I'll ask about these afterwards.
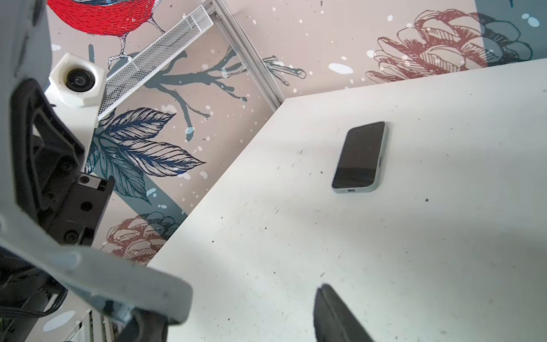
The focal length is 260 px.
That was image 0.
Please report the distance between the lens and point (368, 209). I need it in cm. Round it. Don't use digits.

forty-one centimetres

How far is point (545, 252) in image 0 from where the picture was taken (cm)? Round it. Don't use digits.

twenty-eight centimetres

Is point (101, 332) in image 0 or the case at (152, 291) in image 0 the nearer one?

the case at (152, 291) in image 0

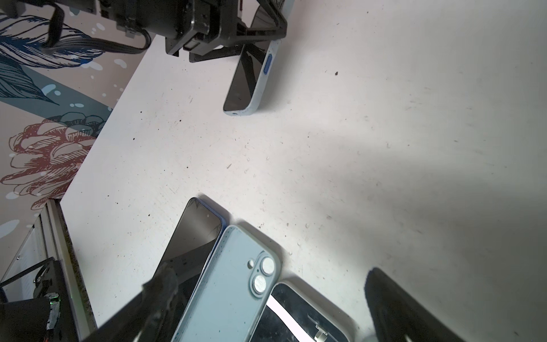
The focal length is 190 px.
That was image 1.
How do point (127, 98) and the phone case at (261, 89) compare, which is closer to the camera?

the phone case at (261, 89)

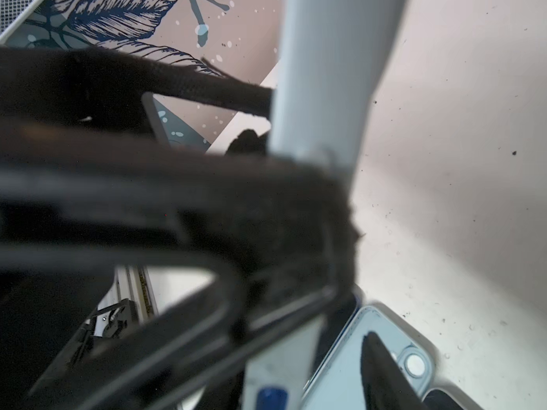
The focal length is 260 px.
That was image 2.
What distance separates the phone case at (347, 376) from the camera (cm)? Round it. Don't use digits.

twenty-four centimetres

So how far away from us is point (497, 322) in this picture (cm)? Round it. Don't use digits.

nineteen centimetres

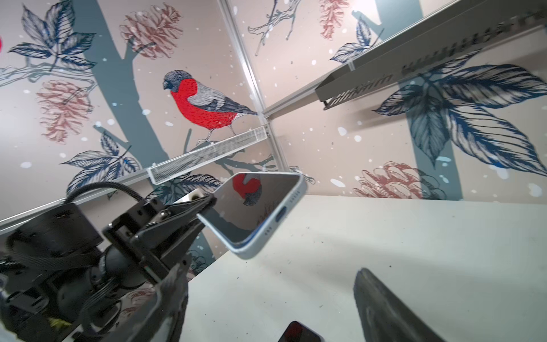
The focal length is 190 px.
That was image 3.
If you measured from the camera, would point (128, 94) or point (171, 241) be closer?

point (171, 241)

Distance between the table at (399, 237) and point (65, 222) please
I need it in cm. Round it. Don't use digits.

sixty centimetres

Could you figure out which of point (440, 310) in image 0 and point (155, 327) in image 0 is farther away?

point (440, 310) in image 0

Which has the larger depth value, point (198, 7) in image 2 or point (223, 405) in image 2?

point (198, 7) in image 2

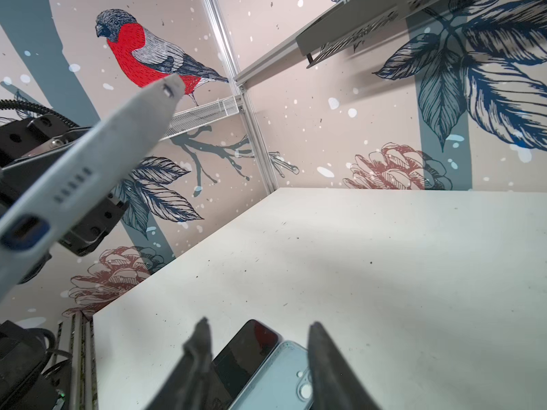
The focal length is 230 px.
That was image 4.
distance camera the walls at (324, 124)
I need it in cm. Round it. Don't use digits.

seventy centimetres

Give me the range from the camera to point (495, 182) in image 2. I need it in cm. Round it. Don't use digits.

twenty-two centimetres

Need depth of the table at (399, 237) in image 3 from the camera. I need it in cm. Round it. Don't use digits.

forty-six centimetres

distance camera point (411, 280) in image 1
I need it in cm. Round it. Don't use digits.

fourteen centimetres

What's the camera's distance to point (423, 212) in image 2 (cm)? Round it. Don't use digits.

twenty-five centimetres

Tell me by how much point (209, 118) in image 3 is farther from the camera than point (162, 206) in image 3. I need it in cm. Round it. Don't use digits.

fifty-four centimetres

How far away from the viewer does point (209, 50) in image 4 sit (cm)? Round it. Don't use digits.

seventy-nine centimetres

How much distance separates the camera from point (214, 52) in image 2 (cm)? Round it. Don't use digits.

sixty centimetres

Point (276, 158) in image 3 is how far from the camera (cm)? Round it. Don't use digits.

ninety-seven centimetres

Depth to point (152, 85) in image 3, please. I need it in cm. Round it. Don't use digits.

sixty-eight centimetres

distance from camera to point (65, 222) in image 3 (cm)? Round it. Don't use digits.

twenty-two centimetres

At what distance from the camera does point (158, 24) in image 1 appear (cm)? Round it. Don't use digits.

sixteen centimetres

